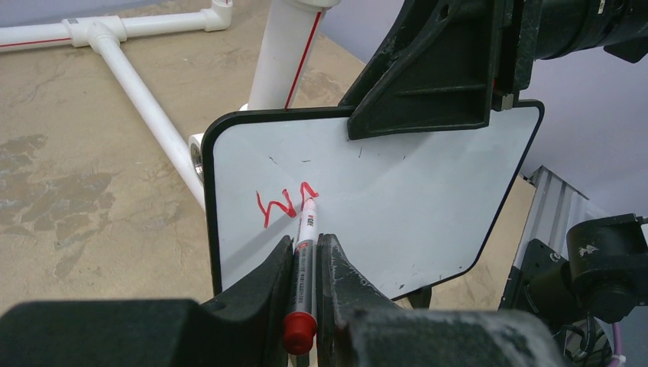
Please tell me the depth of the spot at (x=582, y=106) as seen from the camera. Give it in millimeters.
525 mm
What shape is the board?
The board is a rectangle with rounded corners.
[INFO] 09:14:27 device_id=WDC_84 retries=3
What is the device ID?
The device ID is WDC_84.
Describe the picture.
A black gripper holds a red-capped marker against a small whiteboard with red scribbles, while another black gripper holds the board's top edge near some white pipes.
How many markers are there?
There is one marker.
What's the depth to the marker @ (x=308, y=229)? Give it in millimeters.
148 mm
